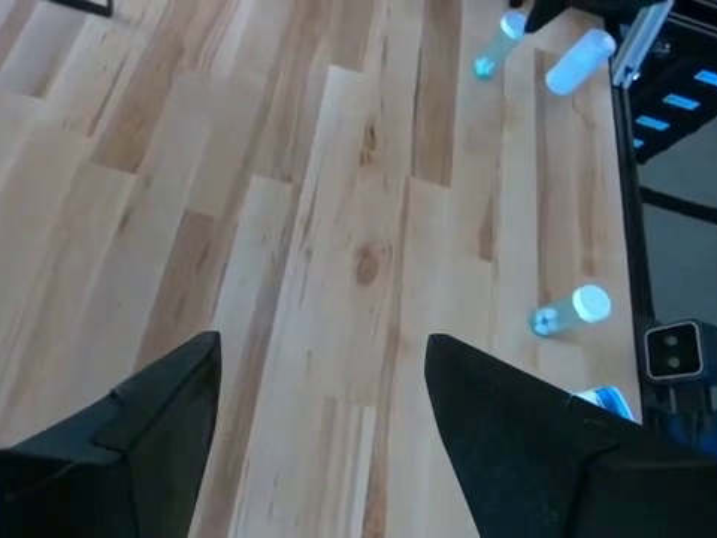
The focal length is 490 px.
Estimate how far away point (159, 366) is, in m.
0.085
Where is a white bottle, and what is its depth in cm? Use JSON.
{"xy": [589, 54], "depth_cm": 47.2}
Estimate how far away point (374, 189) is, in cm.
42.5
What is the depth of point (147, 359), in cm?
33.8
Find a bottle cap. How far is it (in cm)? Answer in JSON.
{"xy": [589, 299], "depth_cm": 35.2}
